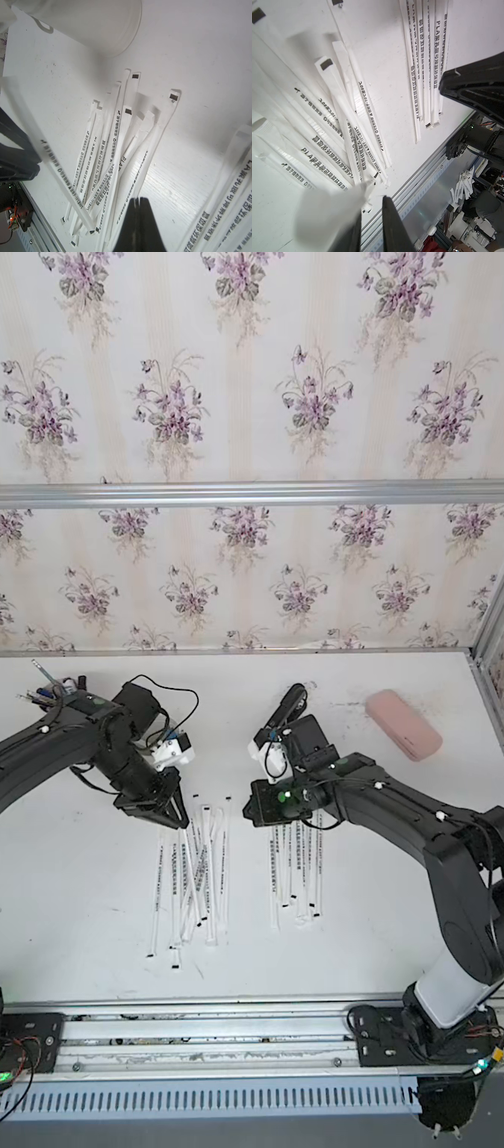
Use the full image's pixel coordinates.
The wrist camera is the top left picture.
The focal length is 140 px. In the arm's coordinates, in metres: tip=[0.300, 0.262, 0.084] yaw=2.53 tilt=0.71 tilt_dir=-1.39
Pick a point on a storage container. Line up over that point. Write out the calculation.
Storage container: pixel (96, 26)
Spot straight below the gripper: (173, 173)
Offset right in the image ≈ -0.064 m
Offset up in the image ≈ 0.148 m
Image right, in the arm's axes = (cos(yaw), sin(yaw)) = (cos(2.53), sin(2.53)) = (-0.819, 0.574)
Image up, in the arm's axes = (-sin(yaw), cos(yaw)) = (-0.574, -0.819)
Move = offset right * image right + offset up * image up = -0.064 * (-0.819, 0.574) + 0.148 * (-0.574, -0.819) = (-0.033, -0.158) m
Goal = tip + move = (0.300, 0.262) + (-0.033, -0.158) = (0.267, 0.104) m
Distance to move = sqrt((-0.033)^2 + (-0.158)^2) = 0.161 m
Lined up to begin with (within 0.02 m)? 0.161 >= 0.02, so no
